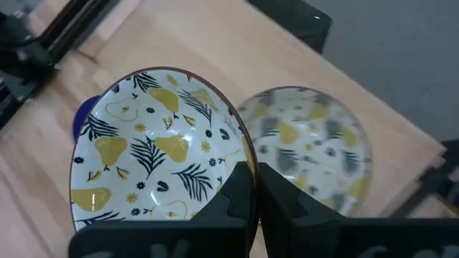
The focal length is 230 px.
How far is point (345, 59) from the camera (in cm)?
104.0
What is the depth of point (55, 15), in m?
0.575
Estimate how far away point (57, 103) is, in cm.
54.2
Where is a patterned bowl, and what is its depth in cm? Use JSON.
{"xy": [308, 135], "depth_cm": 21.0}
